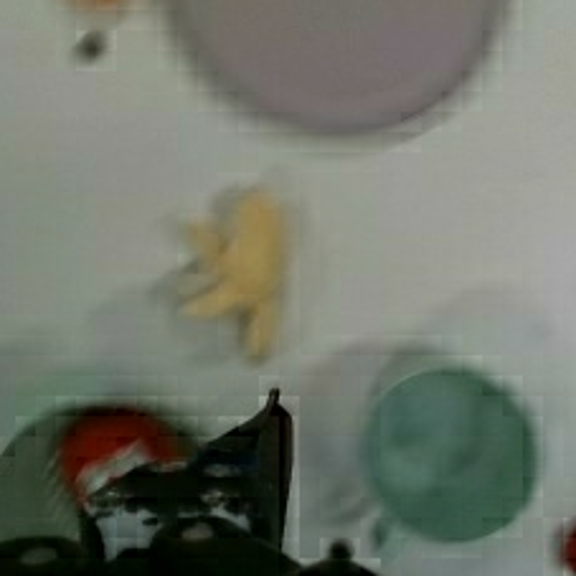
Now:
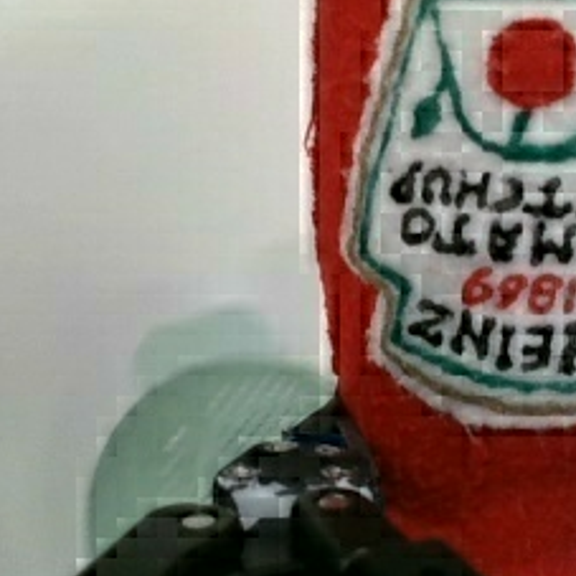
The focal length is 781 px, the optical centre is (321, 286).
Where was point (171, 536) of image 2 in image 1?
on the gripper
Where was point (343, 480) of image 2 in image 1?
on the gripper
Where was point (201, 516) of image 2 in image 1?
on the gripper
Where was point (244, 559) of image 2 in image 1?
on the gripper
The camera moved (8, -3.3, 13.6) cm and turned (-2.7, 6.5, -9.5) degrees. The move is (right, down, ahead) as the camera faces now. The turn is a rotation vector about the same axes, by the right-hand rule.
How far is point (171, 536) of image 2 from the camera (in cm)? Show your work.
Match in image 1: it moves with the camera, so can't triangulate
Depth ≈ 10.0 cm
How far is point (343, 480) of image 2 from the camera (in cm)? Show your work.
Match in image 1: it moves with the camera, so can't triangulate
Depth ≈ 11.8 cm
